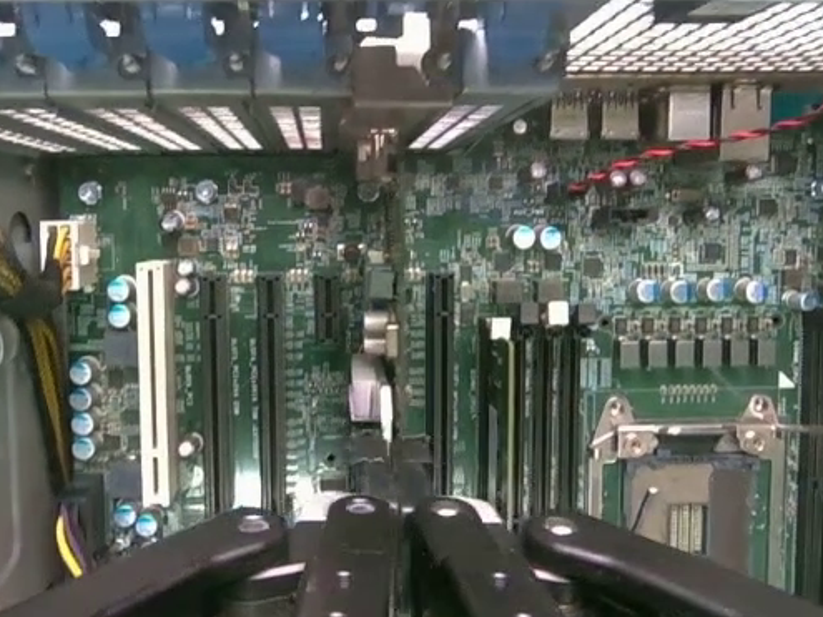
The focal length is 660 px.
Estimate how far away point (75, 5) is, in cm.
11.2
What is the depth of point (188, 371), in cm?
23.7
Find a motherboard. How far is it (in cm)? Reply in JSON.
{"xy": [572, 323], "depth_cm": 22.9}
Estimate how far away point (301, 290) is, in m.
0.24
